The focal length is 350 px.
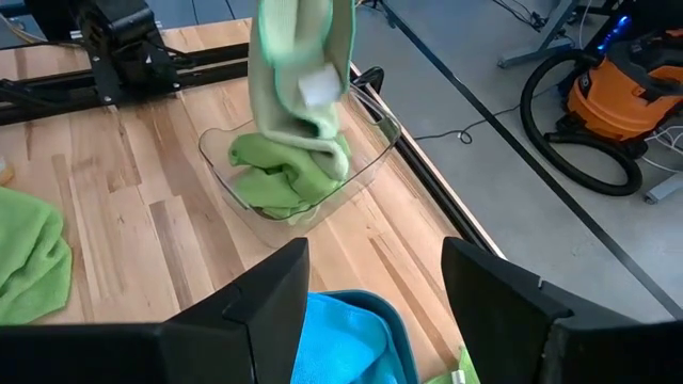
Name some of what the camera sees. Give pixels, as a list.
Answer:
- held towel (302,74)
- clear tub (310,170)

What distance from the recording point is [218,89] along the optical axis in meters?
0.644

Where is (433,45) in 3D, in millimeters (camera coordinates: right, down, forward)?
(597, -1026, 2418)

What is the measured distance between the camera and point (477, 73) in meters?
2.308

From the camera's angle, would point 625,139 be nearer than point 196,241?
No

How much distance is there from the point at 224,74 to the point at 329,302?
1.670 ft

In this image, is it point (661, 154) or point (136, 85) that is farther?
point (661, 154)

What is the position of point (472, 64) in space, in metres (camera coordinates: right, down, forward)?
(0.844, -0.868, 2.354)

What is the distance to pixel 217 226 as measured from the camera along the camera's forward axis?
1.619 ft

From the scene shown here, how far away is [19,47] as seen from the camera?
0.620m

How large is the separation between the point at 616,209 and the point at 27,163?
2.294m

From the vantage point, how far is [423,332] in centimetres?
45.9

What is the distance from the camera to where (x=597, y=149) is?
204.4 cm

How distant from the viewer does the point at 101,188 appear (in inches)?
19.56

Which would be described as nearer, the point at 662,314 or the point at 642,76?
the point at 662,314

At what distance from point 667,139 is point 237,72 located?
267.2 cm

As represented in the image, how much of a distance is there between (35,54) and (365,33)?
6.735 feet

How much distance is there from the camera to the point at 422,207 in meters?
0.572
